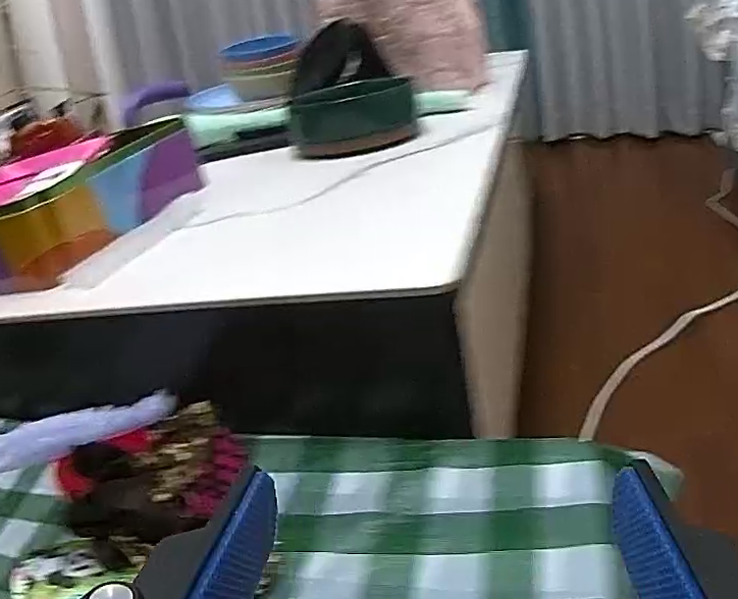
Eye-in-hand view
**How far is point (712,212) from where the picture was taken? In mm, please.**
about 1299 mm

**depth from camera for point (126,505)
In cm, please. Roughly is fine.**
about 28 cm

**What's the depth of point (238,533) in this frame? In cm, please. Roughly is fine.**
about 10 cm

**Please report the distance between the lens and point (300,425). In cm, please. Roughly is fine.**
about 38 cm

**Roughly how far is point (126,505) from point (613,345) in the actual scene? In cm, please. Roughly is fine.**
about 81 cm

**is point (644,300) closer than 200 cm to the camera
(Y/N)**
Y

